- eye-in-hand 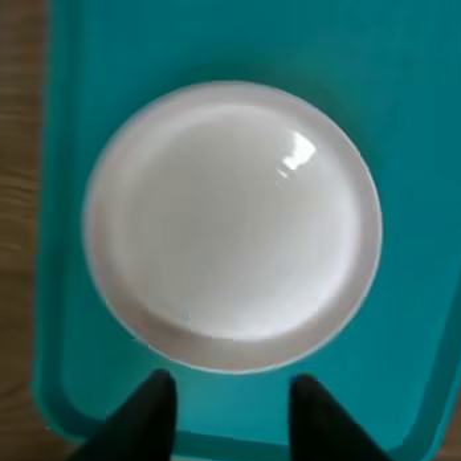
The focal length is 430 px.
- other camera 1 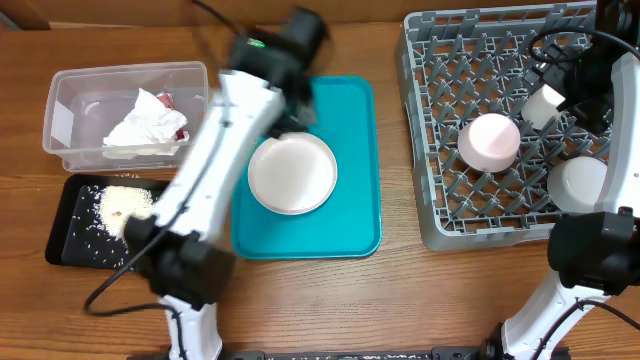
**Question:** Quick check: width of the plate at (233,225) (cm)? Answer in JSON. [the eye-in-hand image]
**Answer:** {"answer_cm": 19.4}

